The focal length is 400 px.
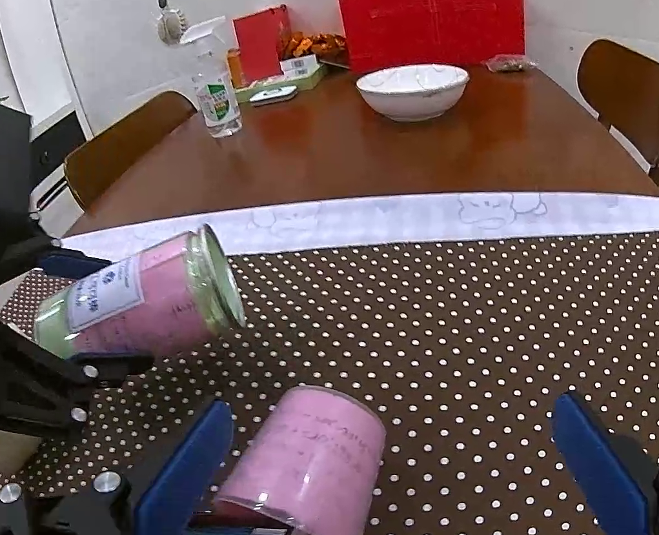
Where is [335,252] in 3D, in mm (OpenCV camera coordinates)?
(5, -13, 340)

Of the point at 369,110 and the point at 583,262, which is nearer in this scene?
the point at 583,262

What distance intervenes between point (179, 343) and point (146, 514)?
165 mm

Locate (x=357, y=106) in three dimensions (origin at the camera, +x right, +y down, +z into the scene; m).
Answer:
(0.041, -0.278, 0.650)

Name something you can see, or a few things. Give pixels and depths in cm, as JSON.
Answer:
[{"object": "pink cup", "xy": [306, 474], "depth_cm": 14.3}]

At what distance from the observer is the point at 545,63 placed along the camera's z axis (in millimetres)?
892

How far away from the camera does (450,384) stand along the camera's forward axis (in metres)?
0.22

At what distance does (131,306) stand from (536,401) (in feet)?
0.78

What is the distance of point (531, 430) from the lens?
0.18 meters

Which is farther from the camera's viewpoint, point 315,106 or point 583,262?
point 315,106

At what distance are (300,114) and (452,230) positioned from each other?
455 millimetres

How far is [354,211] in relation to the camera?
0.38 metres

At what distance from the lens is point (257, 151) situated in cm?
57.6

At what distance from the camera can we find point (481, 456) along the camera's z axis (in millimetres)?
179

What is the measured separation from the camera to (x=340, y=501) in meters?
0.14

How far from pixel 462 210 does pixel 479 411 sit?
0.20 m

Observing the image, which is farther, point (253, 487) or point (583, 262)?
point (583, 262)

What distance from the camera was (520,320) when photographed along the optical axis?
0.24 meters
